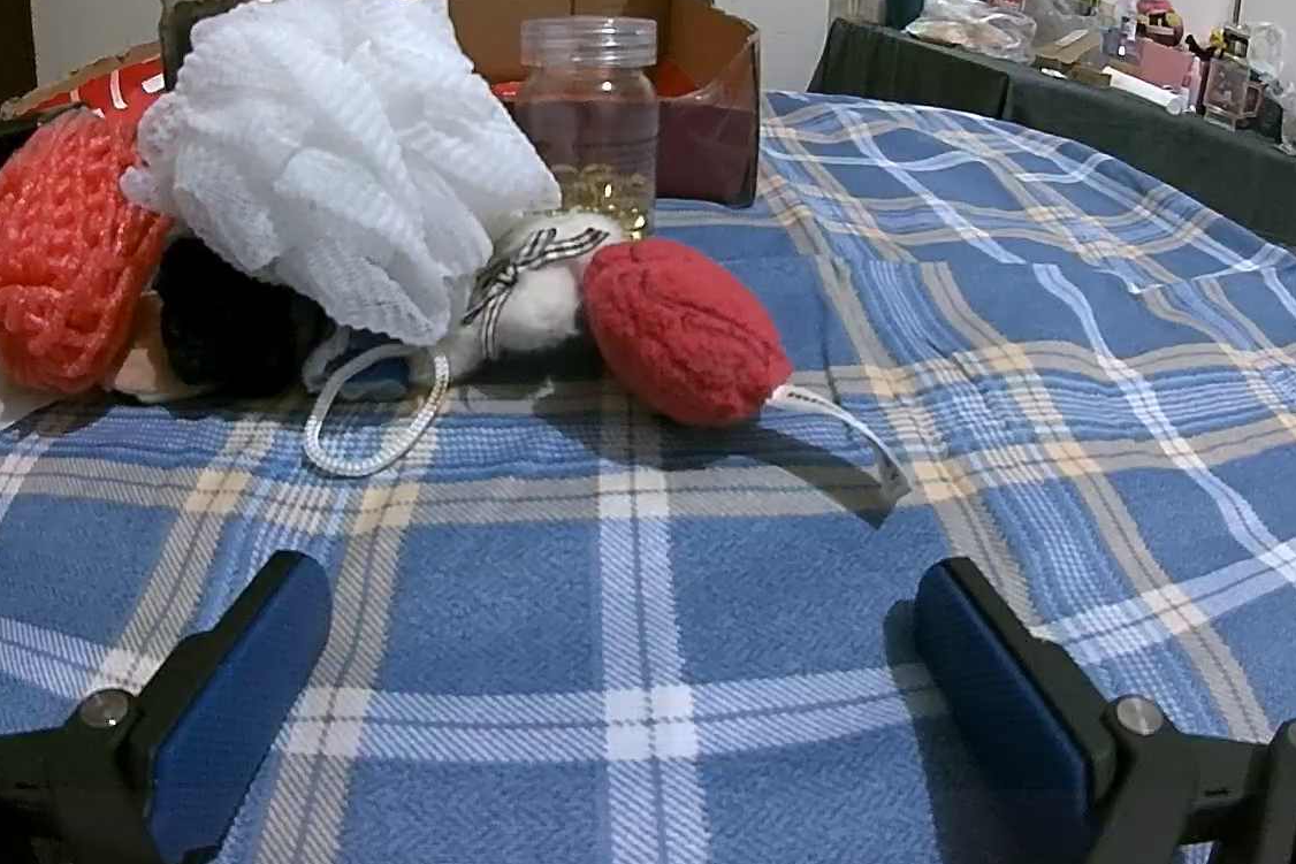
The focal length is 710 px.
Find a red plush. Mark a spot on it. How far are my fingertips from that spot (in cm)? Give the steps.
Where the fingertips would meet: at (627, 559), depth ≈ 12.9 cm
Red plush: at (680, 330), depth ≈ 13.0 cm
Ahead = object depth − fingertip depth = 13.0 − 12.9 = 0.1 cm
Right of the fingertips ≈ 1.0 cm
Down from the fingertips ≈ -4.3 cm
Distance = √(ahead² + right² + down²) = √(0.1² + 1.0² + (-4.3)²) = 4.4 cm
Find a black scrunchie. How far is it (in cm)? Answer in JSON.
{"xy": [227, 326], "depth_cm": 14.1}
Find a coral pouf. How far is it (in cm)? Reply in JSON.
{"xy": [54, 258], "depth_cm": 12.2}
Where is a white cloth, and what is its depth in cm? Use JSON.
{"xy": [329, 138], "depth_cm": 12.2}
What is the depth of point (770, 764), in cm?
8.4
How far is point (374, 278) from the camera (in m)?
0.128
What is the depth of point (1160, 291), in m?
0.227
